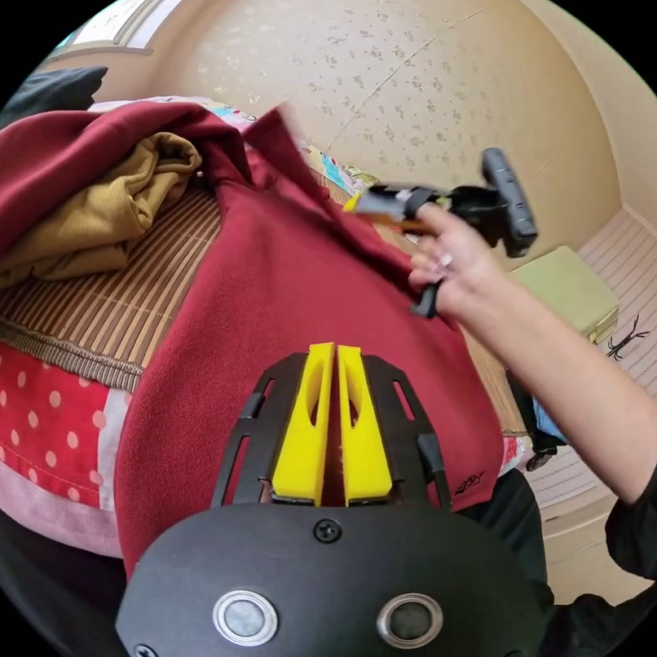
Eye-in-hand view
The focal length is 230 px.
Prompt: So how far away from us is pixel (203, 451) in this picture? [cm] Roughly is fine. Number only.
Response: 9

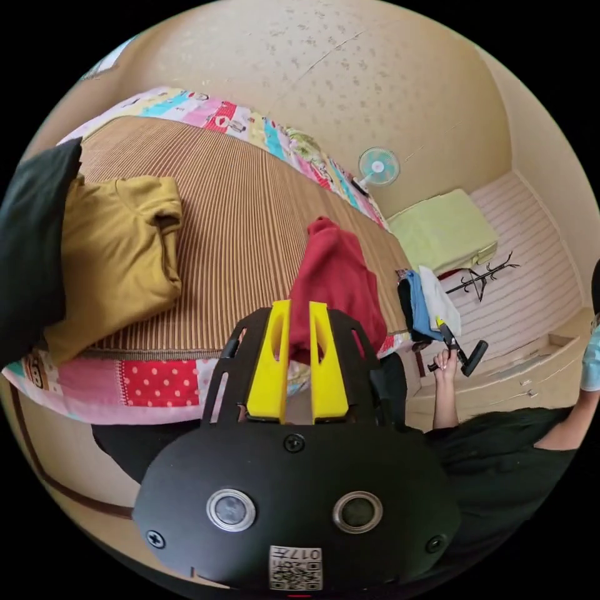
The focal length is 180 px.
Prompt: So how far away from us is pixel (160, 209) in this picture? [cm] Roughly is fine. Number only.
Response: 19

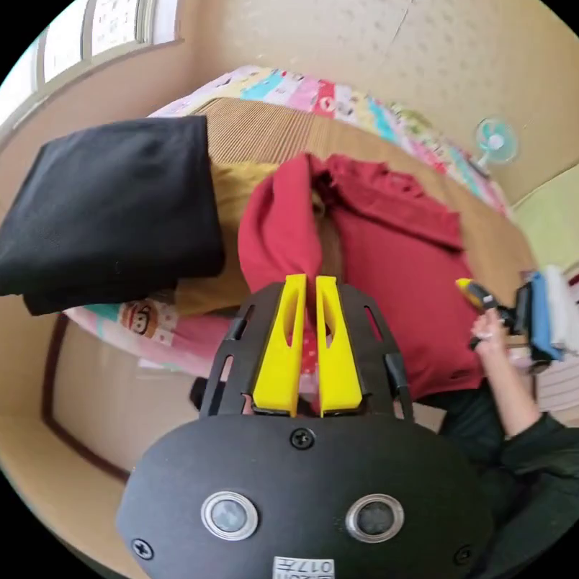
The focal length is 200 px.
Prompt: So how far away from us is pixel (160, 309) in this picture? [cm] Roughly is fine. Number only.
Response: 26

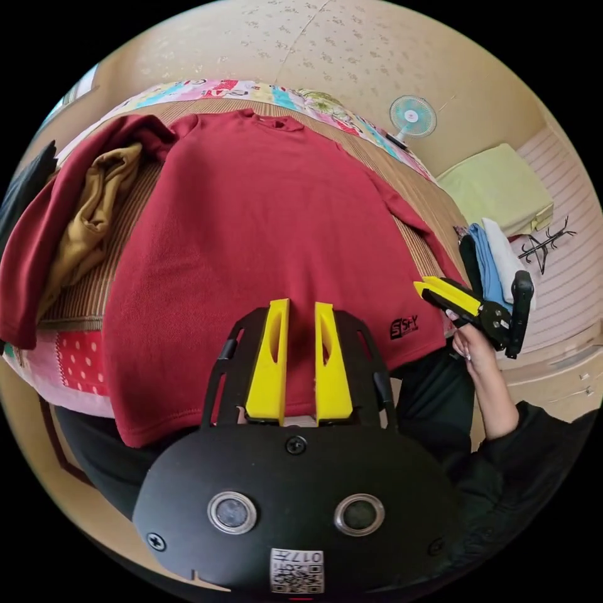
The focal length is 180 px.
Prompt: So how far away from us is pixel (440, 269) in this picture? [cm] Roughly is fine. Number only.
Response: 43

